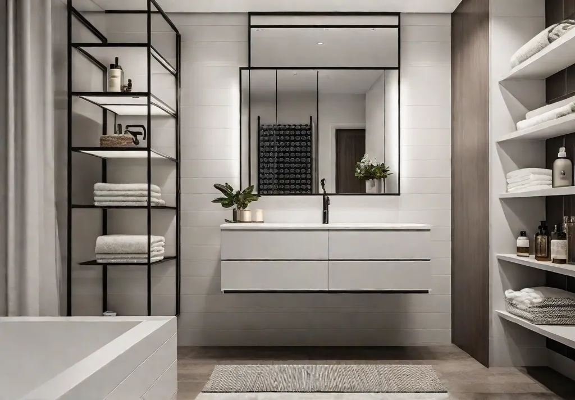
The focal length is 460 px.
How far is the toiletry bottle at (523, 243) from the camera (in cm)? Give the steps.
Edge pixels: (523, 230), (522, 256)
Real span ≈ 15.7 cm
Span in the image = √((523 − 522)² + (256 − 230)²) = 26 px
Distance from the camera = focal length × real span / span in the image = 460 × 15.7 / 26 = 277.8 cm
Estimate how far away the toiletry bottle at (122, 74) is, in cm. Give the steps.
Edge pixels: (114, 58), (123, 89)
Real span ≈ 20.7 cm
Span in the image = √((123 − 114)² + (89 − 58)²) = 32 px
Distance from the camera = focal length × real span / span in the image = 460 × 20.7 / 32 = 297.6 cm
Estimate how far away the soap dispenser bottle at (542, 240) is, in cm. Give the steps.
Edge pixels: (541, 220), (542, 261)
Real span ≈ 23.3 cm
Span in the image = √((542 − 541)² + (261 − 220)²) = 41 px
Distance from the camera = focal length × real span / span in the image = 460 × 23.3 / 41 = 261.4 cm
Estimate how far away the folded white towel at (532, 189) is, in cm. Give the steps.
Edge pixels: (506, 190), (552, 186)
Real span ≈ 26.4 cm
Span in the image = √((552 − 506)² + (190 − 186)²) = 46 px
Distance from the camera = focal length × real span / span in the image = 460 × 26.4 / 46 = 264.0 cm
